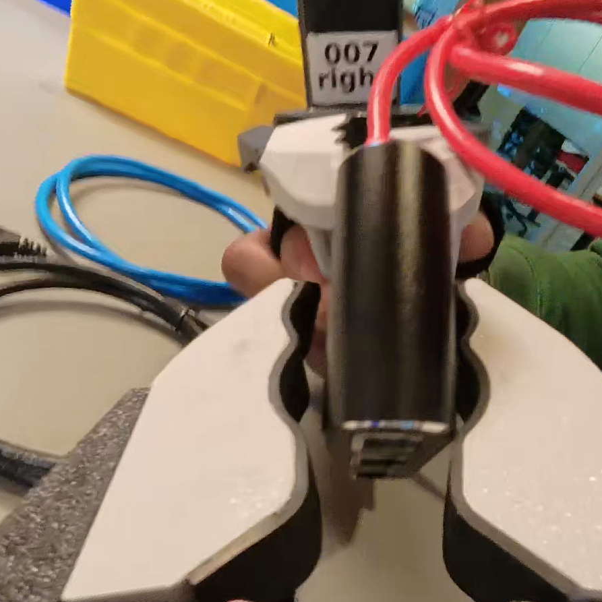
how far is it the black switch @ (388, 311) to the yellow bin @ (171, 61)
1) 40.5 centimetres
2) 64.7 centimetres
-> 1
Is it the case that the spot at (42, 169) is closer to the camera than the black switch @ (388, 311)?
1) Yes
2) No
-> 2
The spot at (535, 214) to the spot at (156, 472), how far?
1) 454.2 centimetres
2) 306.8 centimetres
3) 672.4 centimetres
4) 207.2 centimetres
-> 1
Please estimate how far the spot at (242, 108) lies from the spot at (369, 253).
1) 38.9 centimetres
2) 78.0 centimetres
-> 1
